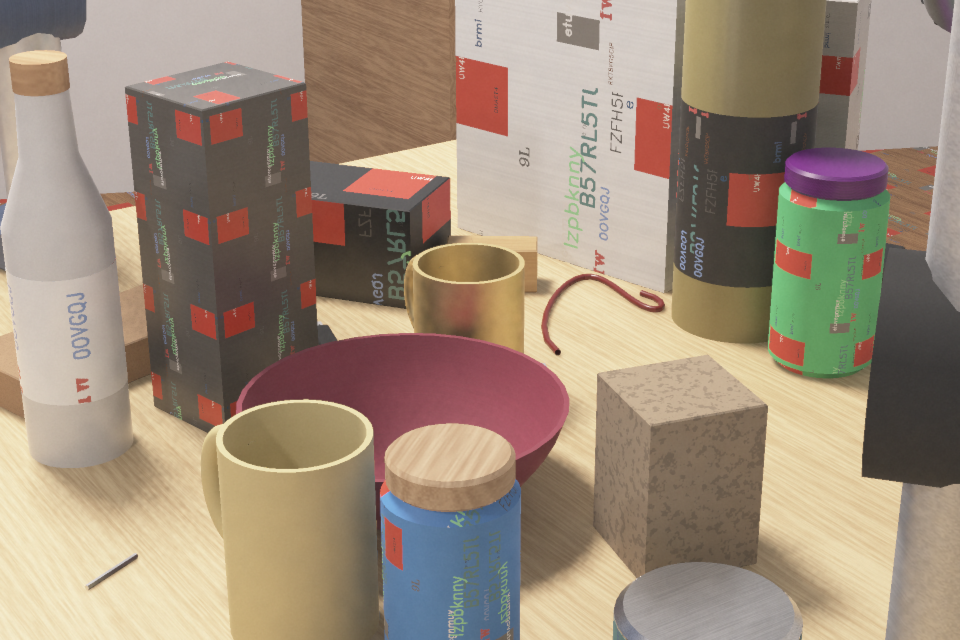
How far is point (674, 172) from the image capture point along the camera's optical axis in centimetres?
114.4

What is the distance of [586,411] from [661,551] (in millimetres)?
195

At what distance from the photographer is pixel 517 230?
1.255m

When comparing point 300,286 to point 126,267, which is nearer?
point 300,286

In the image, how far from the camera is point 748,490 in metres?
0.828

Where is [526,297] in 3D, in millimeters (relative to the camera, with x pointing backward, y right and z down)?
(-1171, 33, -16)

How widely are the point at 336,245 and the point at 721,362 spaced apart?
0.917ft

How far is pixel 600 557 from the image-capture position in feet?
2.807

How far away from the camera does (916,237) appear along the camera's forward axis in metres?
3.343

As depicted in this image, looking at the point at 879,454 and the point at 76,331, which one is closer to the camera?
the point at 879,454

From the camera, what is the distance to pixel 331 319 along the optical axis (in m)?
1.137

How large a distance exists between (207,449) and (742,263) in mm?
415

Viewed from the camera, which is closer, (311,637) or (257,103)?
(311,637)

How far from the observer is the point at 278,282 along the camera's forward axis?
3.172 ft

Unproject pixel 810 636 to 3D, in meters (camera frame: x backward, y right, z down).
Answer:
(-0.790, 0.157, 0.151)

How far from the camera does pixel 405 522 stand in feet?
2.357

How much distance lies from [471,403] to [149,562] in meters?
0.212
